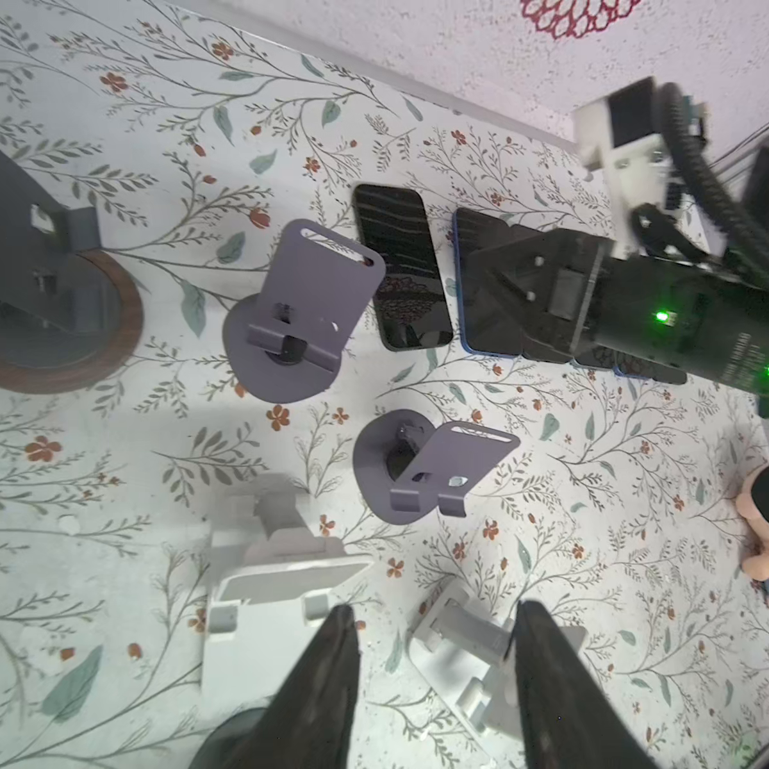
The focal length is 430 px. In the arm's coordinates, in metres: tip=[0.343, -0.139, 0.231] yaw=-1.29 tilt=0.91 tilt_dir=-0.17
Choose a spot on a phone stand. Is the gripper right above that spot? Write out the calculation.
Phone stand: at (288, 329)
Going straight down, the gripper lands at: (305, 582)
Gap right in the picture ≈ -0.012 m
Gap up in the picture ≈ 0.135 m
Picture right, in the arm's axes = (cos(yaw), sin(yaw)) = (cos(-1.29), sin(-1.29)) = (0.277, -0.961)
Picture up, in the arm's axes = (-sin(yaw), cos(yaw)) = (0.961, 0.277)
Move = gap right · picture right + gap up · picture up = -0.012 · (0.277, -0.961) + 0.135 · (0.961, 0.277) = (0.126, 0.049) m
New position = tip + move = (0.343, -0.139) + (0.126, 0.049) = (0.469, -0.090) m
Distance to move = √(0.126² + 0.049²) = 0.135 m
Lined up (within 0.02 m)? 0.135 ≥ 0.02, so no
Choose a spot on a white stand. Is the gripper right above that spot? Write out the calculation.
White stand: at (275, 567)
Going straight down, the gripper lands at: (305, 582)
Gap right in the picture ≈ -0.017 m
Gap up in the picture ≈ 0.007 m
Picture right, in the arm's axes = (cos(yaw), sin(yaw)) = (cos(-1.29), sin(-1.29)) = (0.277, -0.961)
Picture up, in the arm's axes = (-sin(yaw), cos(yaw)) = (0.961, 0.277)
Move = gap right · picture right + gap up · picture up = -0.017 · (0.277, -0.961) + 0.007 · (0.961, 0.277) = (0.002, 0.018) m
New position = tip + move = (0.343, -0.139) + (0.002, 0.018) = (0.345, -0.121) m
Distance to move = √(0.002² + 0.018²) = 0.018 m
Lined up (within 0.02 m)? 0.018 < 0.02, so yes
